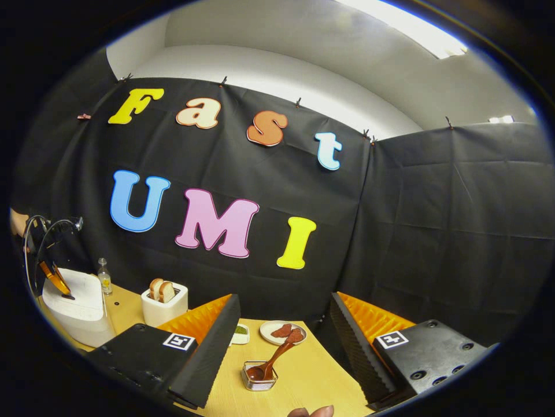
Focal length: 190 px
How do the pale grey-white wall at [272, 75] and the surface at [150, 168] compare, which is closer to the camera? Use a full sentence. Comparing the pale grey-white wall at [272, 75] with the surface at [150, 168], the nearer to the camera is the surface at [150, 168].
